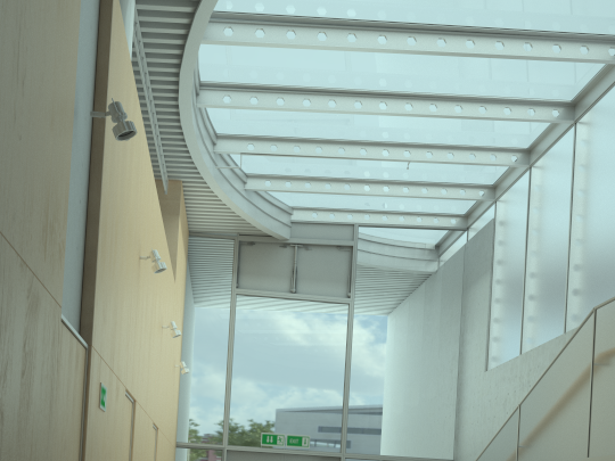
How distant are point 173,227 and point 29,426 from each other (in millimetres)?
9983

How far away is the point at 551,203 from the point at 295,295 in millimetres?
5263

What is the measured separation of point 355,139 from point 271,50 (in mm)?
2889

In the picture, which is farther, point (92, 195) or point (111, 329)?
point (111, 329)

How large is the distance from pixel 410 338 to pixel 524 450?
908 centimetres

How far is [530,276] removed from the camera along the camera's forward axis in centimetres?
1327

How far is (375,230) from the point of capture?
17055 mm

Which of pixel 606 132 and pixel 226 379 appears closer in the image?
pixel 606 132

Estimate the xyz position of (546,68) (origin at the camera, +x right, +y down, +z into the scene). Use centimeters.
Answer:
(264, -171, 1137)

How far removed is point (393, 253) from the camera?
17.0 meters

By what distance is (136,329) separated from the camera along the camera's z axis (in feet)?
26.3

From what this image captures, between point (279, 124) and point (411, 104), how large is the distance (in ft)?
6.18

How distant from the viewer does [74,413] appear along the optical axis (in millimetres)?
5081

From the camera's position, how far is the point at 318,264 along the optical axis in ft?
55.3

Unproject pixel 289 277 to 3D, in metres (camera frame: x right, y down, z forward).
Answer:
(-0.30, 0.79, 16.74)

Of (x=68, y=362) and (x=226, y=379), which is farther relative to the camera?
(x=226, y=379)

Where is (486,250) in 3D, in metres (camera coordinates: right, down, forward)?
(2.83, 0.32, 15.61)

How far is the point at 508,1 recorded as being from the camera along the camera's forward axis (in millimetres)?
9905

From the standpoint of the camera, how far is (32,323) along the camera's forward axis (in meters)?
3.80

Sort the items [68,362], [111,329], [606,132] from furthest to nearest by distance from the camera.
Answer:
1. [606,132]
2. [111,329]
3. [68,362]

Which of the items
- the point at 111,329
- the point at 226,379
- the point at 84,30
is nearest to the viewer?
the point at 84,30

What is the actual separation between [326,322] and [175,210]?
12.9 ft

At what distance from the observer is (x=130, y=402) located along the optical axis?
26.5 ft
